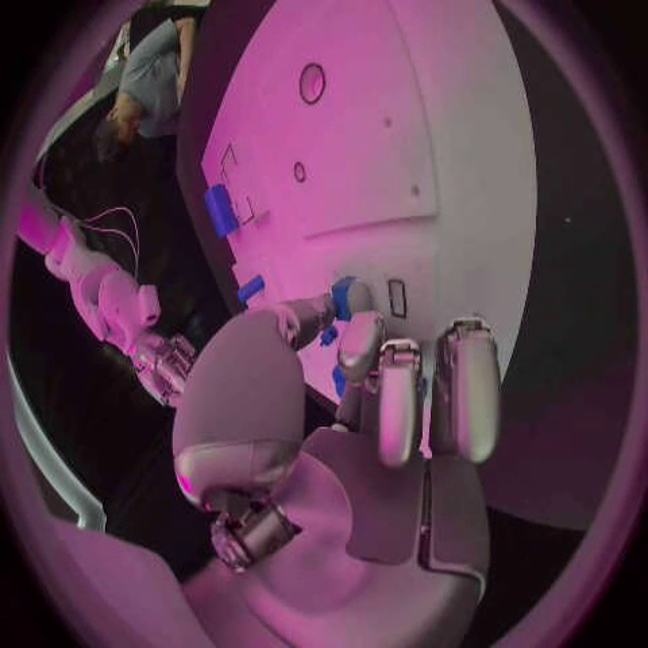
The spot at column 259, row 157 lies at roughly 0.137 meters from the camera.
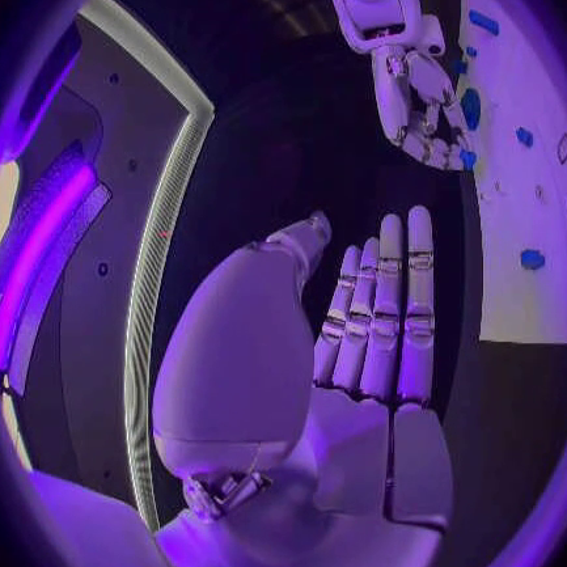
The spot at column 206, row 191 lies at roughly 1.105 meters from the camera.
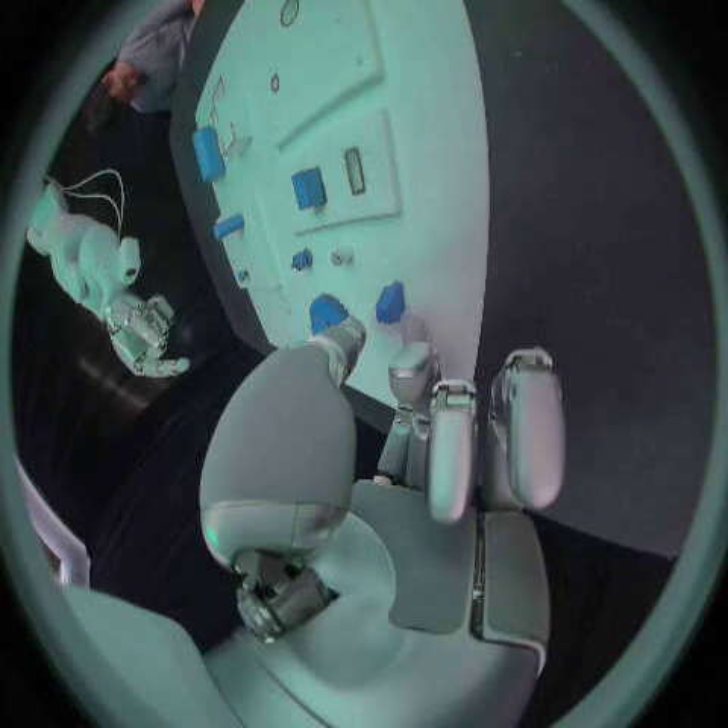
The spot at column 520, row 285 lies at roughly 0.097 meters from the camera.
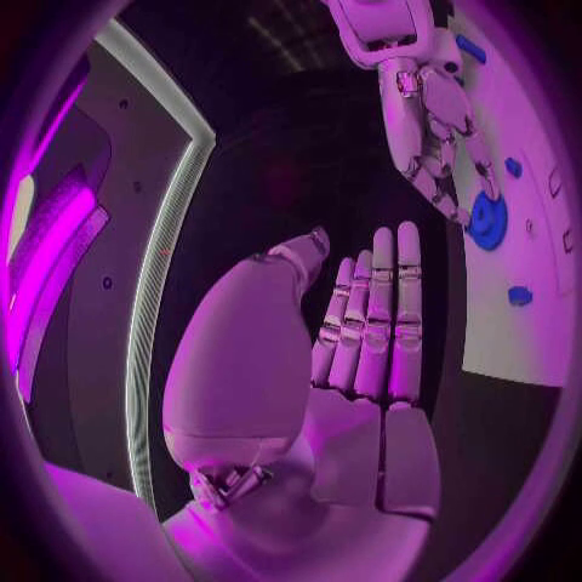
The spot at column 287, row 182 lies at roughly 0.787 meters from the camera.
